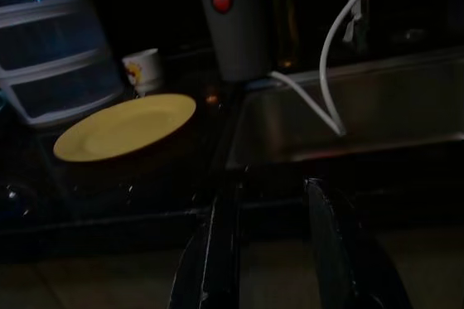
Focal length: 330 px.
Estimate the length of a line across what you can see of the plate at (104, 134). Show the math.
True size ≈ 21.0 cm
Endpoints: (53, 151), (195, 104)
Size in the image = √((195 − 53)² + (151 − 104)²) = 150 px
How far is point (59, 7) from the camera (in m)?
0.632
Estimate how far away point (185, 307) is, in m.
0.061
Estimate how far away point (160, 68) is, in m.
0.760
